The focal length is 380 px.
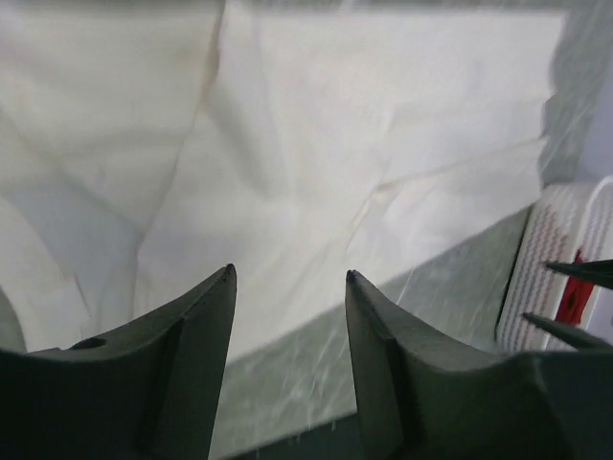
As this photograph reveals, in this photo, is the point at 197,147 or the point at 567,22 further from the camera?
the point at 567,22

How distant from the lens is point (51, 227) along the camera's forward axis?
0.214 metres

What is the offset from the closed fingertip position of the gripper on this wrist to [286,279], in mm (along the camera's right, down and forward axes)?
(-11, 24, 189)

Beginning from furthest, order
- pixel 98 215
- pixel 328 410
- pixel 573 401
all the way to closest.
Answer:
pixel 328 410, pixel 98 215, pixel 573 401

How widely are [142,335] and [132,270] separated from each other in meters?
0.181

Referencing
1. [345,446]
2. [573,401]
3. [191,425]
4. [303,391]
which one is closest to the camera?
[573,401]

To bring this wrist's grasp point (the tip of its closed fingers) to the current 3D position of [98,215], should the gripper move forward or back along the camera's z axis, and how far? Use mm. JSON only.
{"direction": "forward", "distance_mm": 76}

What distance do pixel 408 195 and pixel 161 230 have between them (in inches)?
10.34

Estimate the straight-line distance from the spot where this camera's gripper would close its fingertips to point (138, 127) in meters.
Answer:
0.144

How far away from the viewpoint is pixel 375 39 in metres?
0.328

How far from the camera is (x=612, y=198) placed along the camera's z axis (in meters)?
0.682

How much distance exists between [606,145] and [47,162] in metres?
0.904

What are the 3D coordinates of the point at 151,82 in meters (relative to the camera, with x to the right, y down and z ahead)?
(-0.091, -0.089, 0.222)

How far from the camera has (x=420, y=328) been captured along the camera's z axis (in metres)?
0.089

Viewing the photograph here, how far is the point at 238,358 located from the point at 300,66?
0.810 ft

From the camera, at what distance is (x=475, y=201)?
20.11 inches

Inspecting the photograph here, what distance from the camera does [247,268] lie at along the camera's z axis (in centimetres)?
30.8

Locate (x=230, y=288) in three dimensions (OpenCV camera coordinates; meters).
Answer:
(-0.028, 0.021, 0.139)

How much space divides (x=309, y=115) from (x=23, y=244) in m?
0.208

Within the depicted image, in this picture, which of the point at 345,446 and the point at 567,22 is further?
the point at 567,22

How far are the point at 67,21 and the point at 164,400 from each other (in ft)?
0.680

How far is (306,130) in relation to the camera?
29.6 cm

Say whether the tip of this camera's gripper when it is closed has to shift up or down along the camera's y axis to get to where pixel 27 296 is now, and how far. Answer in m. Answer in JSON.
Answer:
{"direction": "down", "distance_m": 0.019}

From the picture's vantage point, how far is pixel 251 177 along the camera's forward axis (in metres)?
0.278

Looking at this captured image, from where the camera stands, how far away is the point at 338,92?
0.311 metres

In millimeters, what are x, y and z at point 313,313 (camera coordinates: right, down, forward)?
(8, 80, 370)
